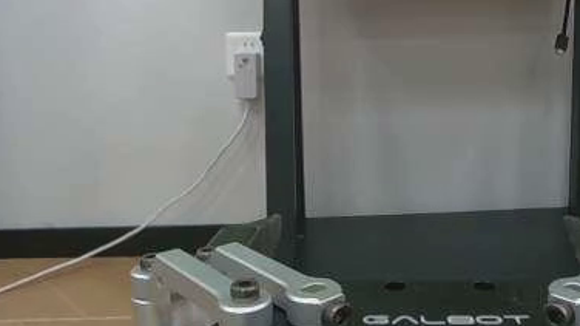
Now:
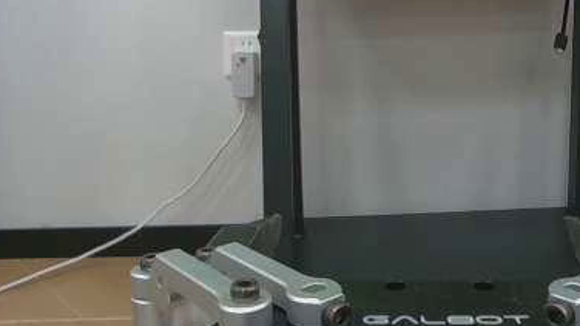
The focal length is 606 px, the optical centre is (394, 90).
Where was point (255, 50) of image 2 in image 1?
[257, 51]
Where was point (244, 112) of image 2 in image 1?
[246, 112]
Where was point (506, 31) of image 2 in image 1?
[507, 32]
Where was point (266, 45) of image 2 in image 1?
[268, 46]
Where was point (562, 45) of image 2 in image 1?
[563, 46]
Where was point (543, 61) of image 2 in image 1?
[544, 61]
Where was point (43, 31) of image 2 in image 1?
[47, 32]
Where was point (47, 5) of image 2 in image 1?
[50, 6]
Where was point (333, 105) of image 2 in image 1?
[335, 106]
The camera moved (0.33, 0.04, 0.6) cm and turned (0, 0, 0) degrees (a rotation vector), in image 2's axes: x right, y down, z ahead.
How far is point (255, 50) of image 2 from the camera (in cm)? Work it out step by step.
In image 1: (257, 51)
Lens distortion: small
Corrected for the turn = (257, 51) rotated by (0, 0, 0) degrees = (257, 51)
Shift in x = 257 − 255 = 2 px, too small to triangulate
Depth by eye ≈ 111.2 cm
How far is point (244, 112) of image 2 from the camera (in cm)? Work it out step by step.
In image 1: (246, 112)
Lens distortion: small
Corrected for the turn = (246, 112) rotated by (0, 0, 0) degrees = (246, 112)
Shift in x = 246 − 244 = 2 px, too small to triangulate
Depth by eye ≈ 114.6 cm
